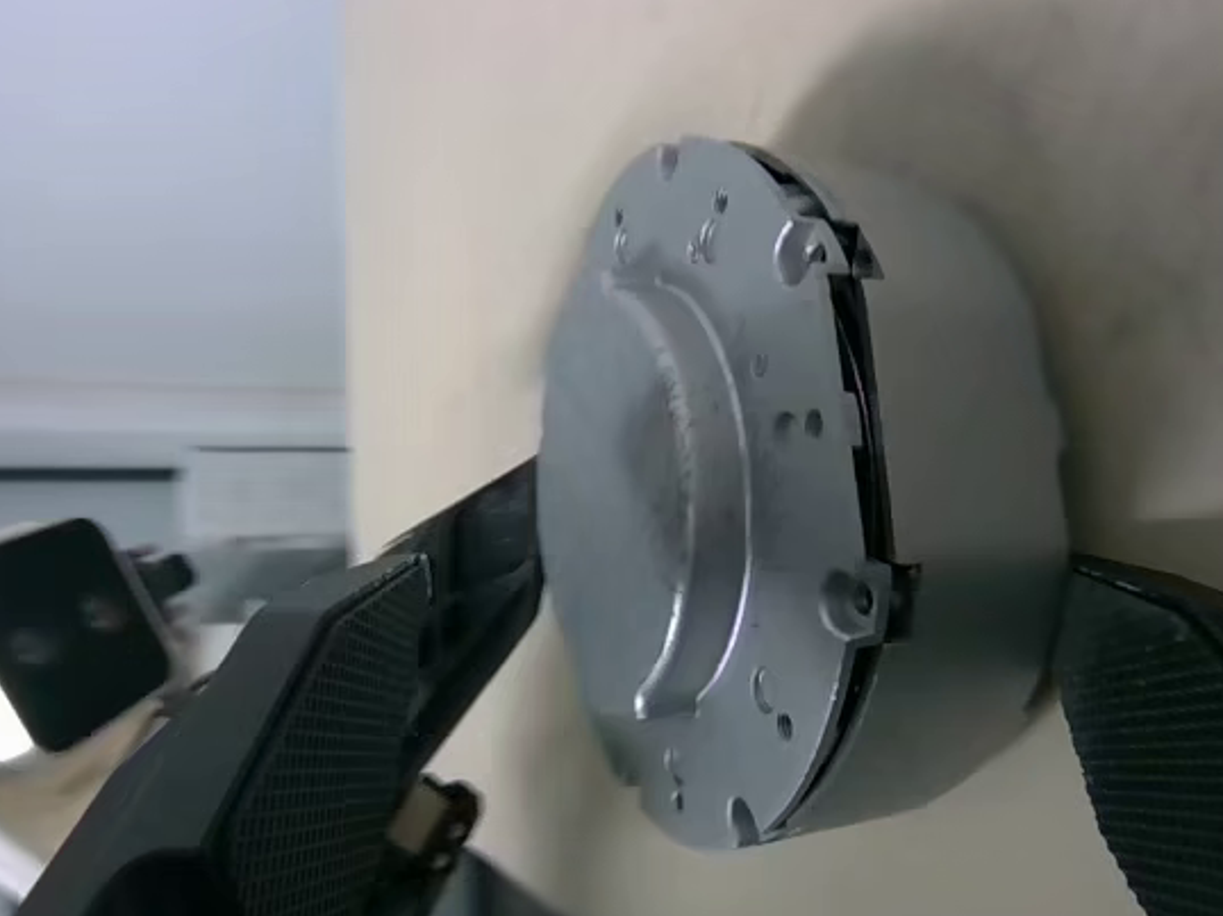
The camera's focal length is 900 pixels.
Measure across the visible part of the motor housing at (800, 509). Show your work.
Actual size ≈ 7.1 cm
Opposite edges: (774, 158), (825, 828)
Apparent size = √((825 - 774)² + (828 - 158)²) = 672 px
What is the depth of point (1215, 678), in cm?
7.0
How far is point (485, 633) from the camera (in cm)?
16.0
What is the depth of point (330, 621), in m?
0.074
